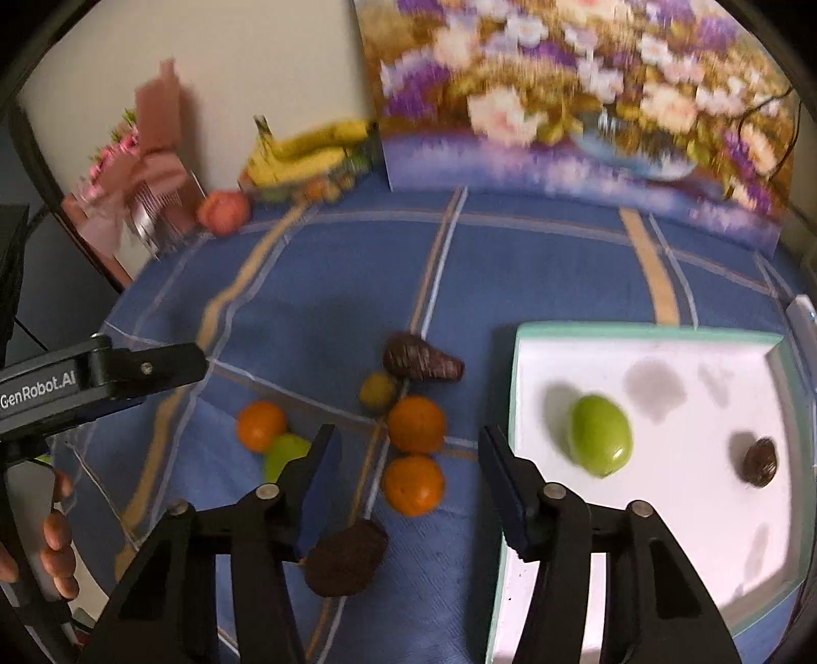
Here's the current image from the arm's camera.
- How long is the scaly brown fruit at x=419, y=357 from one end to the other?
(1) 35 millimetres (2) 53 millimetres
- 2
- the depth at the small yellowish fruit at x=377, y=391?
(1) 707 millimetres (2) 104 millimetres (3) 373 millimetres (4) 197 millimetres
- 4
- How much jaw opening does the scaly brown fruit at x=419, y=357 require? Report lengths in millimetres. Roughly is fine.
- 27 millimetres
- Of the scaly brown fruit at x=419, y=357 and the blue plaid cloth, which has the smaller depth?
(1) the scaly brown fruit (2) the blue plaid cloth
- 1
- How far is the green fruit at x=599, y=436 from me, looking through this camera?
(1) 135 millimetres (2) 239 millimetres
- 1
